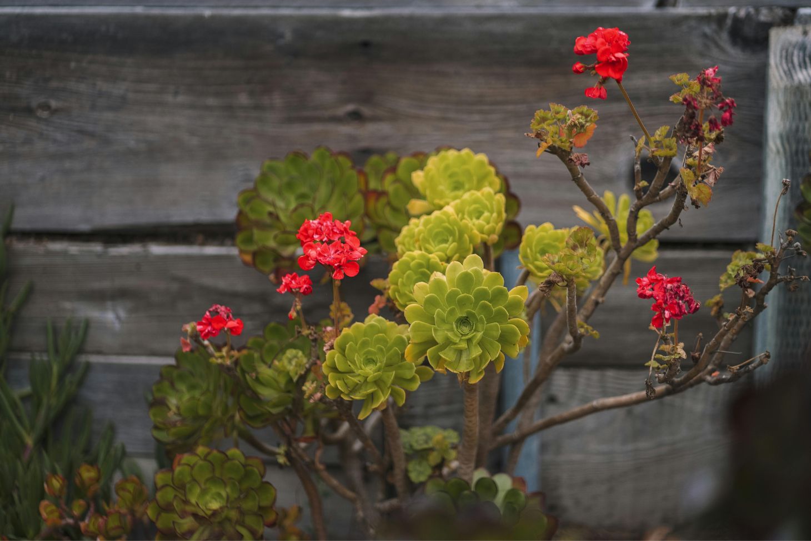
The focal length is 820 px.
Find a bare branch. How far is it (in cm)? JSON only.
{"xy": [590, 195], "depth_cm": 94.9}
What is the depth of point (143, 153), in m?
1.426
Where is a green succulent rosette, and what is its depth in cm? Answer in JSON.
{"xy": [296, 206], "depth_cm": 123.8}
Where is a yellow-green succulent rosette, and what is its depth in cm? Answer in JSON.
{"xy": [465, 319], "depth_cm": 90.6}
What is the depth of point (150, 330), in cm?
146.9
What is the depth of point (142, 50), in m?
1.396
